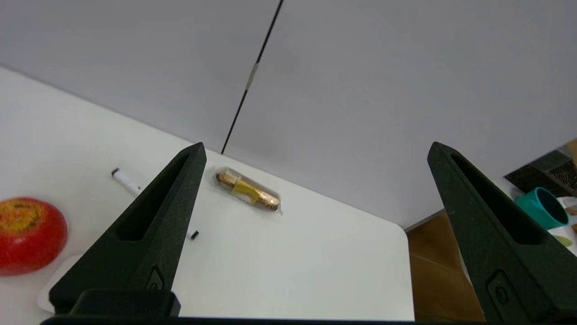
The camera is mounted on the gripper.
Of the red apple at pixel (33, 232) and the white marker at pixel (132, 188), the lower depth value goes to the red apple.
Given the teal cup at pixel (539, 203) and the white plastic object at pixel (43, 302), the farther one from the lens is the teal cup.
